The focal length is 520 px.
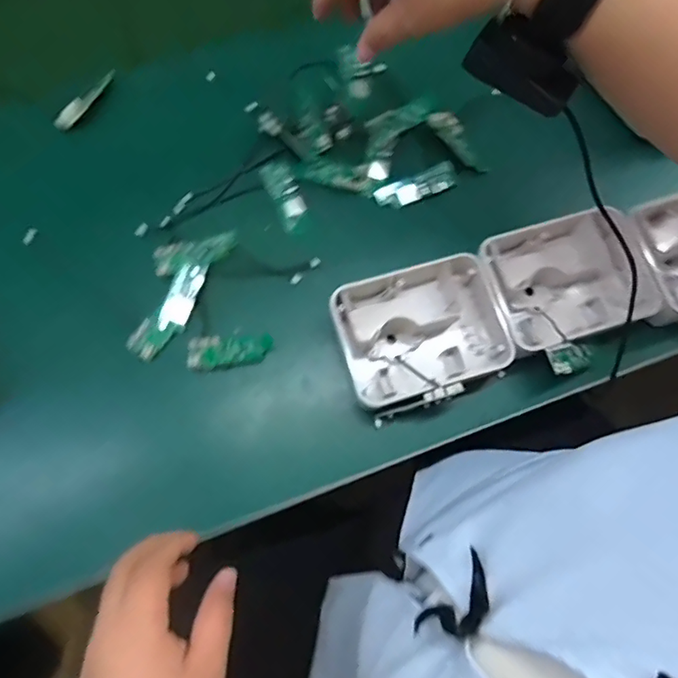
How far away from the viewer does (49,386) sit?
48.2 cm

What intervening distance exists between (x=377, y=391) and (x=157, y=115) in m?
0.348

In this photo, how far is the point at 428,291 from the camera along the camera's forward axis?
454 millimetres

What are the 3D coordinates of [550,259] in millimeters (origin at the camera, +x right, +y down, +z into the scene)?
(191, -72, 472)

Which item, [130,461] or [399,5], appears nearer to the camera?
[399,5]

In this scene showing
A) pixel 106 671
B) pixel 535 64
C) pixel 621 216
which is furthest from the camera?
pixel 621 216

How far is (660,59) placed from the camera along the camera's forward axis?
29.9 centimetres

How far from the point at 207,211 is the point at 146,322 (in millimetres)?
113

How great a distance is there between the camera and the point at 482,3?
0.995 feet

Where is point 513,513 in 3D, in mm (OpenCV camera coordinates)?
(96, 96, 288)

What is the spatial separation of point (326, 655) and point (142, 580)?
205 mm

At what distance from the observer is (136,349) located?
43.3 cm

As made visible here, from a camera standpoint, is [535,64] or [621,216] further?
[621,216]

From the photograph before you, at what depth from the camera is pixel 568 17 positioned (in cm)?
29.3

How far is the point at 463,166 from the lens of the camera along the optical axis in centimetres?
48.1

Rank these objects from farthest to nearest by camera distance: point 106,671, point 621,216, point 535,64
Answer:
point 621,216, point 535,64, point 106,671

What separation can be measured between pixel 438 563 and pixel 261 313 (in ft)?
0.816

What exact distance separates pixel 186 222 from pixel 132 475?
228 millimetres

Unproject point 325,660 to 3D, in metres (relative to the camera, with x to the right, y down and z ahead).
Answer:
(-0.011, 0.271, 0.439)

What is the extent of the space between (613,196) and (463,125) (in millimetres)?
148

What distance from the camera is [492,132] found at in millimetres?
469

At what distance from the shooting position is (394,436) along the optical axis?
44.3 cm

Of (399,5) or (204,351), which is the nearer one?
(399,5)
